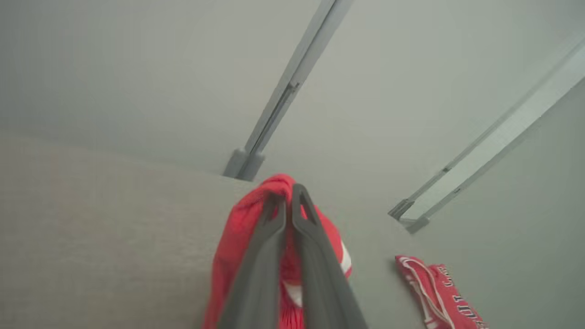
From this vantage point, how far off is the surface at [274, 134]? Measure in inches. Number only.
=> 29.3
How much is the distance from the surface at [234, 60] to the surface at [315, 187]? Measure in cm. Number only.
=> 60.1
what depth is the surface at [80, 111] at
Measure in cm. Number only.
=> 51.0
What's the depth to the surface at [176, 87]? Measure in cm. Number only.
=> 55.1
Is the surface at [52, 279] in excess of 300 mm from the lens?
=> no
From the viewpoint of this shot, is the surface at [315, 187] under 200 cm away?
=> yes
